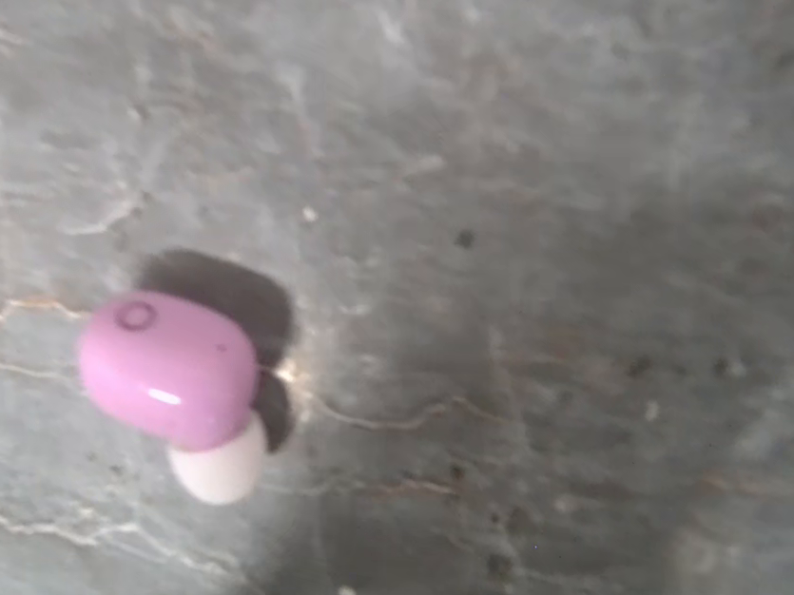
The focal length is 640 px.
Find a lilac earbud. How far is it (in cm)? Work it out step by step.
Location: (169, 369)
Opposite edges: (104, 305), (265, 457)
Span in the image = √((265 - 104)² + (457 - 305)²) = 221 px
Actual span ≈ 2.5 cm
Depth = focal length · actual span / span in the image = 640 · 2.5 / 221 = 7.2 cm
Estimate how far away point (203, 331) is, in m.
0.072
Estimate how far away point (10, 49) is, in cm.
7.7
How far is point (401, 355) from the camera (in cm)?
7.8
